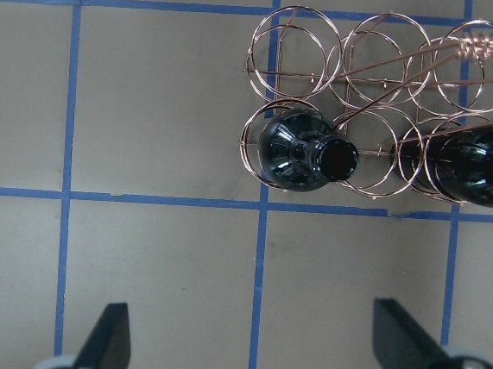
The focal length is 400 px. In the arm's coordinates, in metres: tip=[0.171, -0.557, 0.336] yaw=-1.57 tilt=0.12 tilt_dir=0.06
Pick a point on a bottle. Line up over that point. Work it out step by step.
Bottle: at (313, 146)
Spot straight below the gripper: (231, 217)
Error right in the picture ≈ 0.048 m
Error up in the picture ≈ 0.070 m
Picture right, in the arm's axes = (cos(yaw), sin(yaw)) = (cos(-1.57), sin(-1.57)) = (0.001, -1.000)
Picture up, in the arm's axes = (-sin(yaw), cos(yaw)) = (1.000, 0.001)
Move = error right × picture right + error up × picture up = 0.048 × (0.001, -1.000) + 0.070 × (1.000, 0.001) = (0.070, -0.048) m
Target = tip + move = (0.171, -0.557) + (0.070, -0.048) = (0.241, -0.605) m
Distance to move = √(0.070² + (-0.048)²) = 0.085 m
Lined up already (within 0.02 m)? 0.085 ≥ 0.02, so no
